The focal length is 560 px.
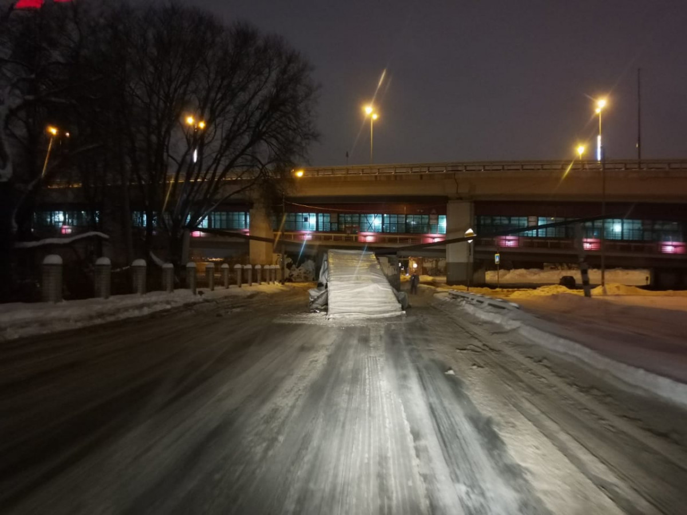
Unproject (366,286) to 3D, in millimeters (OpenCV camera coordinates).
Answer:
(800, 997, 19203)

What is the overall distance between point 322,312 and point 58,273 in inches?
344

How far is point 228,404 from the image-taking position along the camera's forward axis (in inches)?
274

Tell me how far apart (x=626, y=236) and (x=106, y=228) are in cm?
5044

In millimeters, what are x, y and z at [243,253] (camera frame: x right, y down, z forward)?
(-12015, -513, 66562)

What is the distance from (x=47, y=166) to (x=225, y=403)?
17.9 m

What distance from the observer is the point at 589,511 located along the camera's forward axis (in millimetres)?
4105

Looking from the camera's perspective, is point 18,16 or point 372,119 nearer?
point 18,16

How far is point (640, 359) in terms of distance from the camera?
9.09m

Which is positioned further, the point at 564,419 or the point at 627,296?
the point at 627,296

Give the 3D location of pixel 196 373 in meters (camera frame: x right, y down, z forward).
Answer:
(-2.33, 1.84, 8.81)

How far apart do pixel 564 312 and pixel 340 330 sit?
8.65 metres

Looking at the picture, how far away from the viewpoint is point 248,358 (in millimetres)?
10359

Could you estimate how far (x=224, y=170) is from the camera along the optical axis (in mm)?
33031

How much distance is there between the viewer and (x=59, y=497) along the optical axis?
420 centimetres

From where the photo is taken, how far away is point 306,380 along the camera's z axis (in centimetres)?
852

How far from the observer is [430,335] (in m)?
14.2

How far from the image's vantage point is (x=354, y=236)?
63.1m

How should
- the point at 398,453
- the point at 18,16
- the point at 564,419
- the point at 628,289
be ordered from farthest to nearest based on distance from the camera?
the point at 628,289 > the point at 18,16 > the point at 564,419 > the point at 398,453

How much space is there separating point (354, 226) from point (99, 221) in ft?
129

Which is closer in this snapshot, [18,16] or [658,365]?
[658,365]

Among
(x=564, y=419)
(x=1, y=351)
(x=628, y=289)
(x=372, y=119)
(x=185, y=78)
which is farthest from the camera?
(x=372, y=119)

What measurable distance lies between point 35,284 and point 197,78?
13624mm
